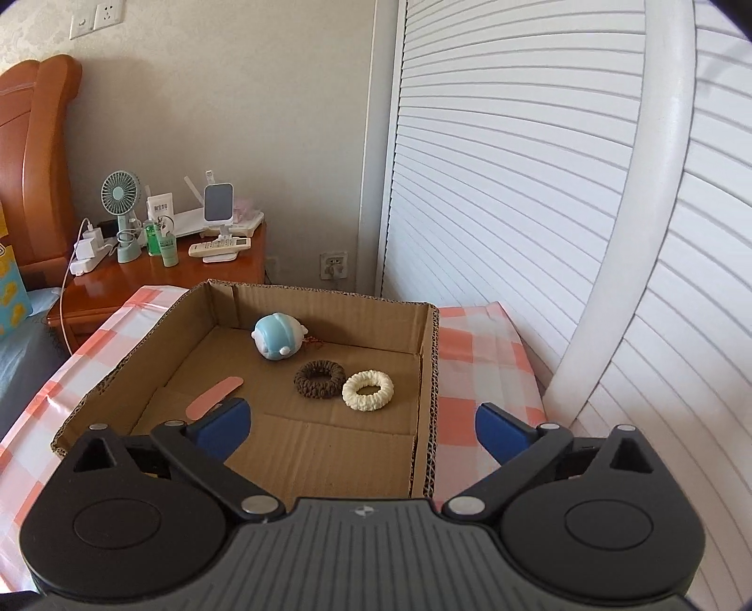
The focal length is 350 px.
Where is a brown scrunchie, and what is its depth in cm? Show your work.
Pixel: (311, 389)
Edges: (294, 379), (346, 379)
Size in the image = 346 - 294 = 52 px
Actual size ≈ 4.7 cm
Distance from the camera = focal length · actual size / size in the image = 350 · 4.7 / 52 = 31.6 cm
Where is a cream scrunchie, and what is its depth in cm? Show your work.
Pixel: (366, 378)
Edges: (342, 390), (393, 390)
Size in the image = 393 - 342 = 51 px
Actual size ≈ 4.5 cm
Distance from the camera = focal length · actual size / size in the image = 350 · 4.5 / 51 = 30.9 cm
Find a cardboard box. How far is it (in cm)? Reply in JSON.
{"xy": [304, 446], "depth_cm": 26.5}
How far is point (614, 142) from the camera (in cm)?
23.7
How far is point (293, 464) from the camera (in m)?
0.25
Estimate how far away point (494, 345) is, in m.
0.40
